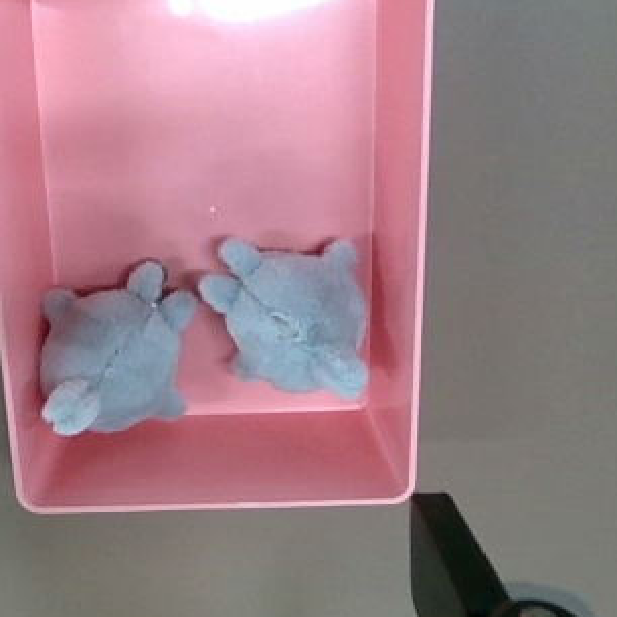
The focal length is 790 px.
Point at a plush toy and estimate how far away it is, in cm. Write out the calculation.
Position in the image: (292, 306)
Opposite edges: (226, 317), (366, 320)
Size in the image = √((366 - 226)² + (320 - 317)²) = 140 px
Physical size ≈ 9.1 cm
Depth = focal length × physical size / size in the image = 790 × 9.1 / 140 = 51.4 cm
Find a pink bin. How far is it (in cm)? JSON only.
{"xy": [174, 104], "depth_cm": 51.5}
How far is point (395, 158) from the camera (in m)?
0.471
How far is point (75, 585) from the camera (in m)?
0.605
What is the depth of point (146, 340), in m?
0.509
